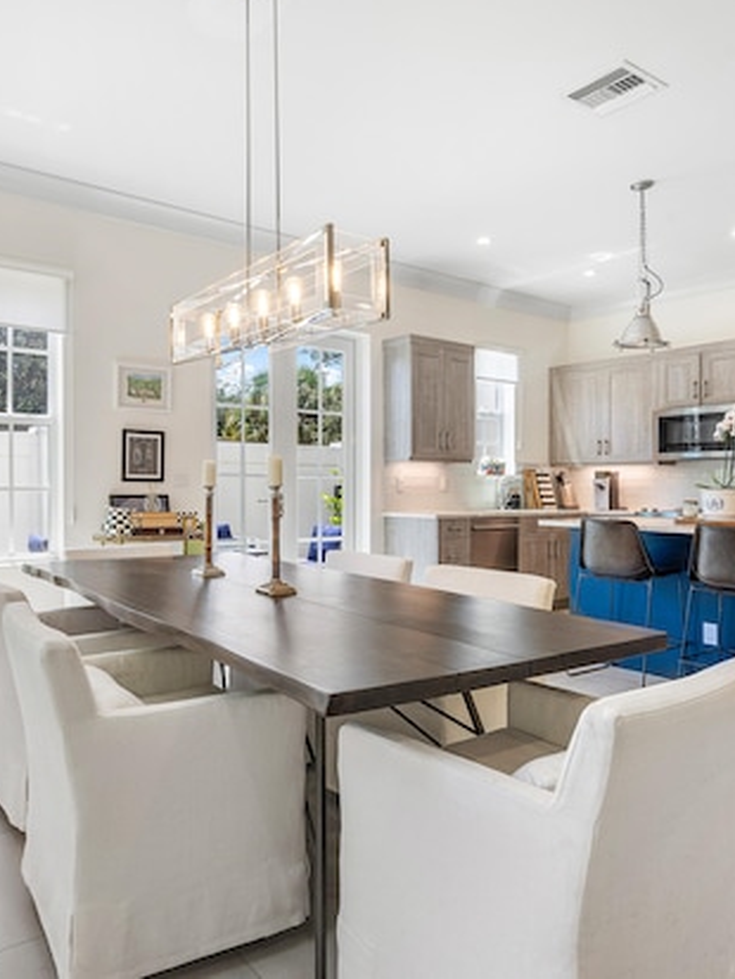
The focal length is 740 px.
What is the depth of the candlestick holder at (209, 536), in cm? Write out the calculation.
Edge pixels: (204, 486), (214, 578)
Physical size ≈ 37.5 cm
Apparent size = √((214 − 204)² + (578 − 486)²) = 93 px
Distance from the camera = focal length × physical size ÷ apparent size = 740 × 37.5 ÷ 93 = 298.4 cm
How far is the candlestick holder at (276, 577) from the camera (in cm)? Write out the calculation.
Edge pixels: (272, 486), (289, 598)
Physical size ≈ 38.6 cm
Apparent size = √((289 − 272)² + (598 − 486)²) = 113 px
Distance from the camera = focal length × physical size ÷ apparent size = 740 × 38.6 ÷ 113 = 252.8 cm
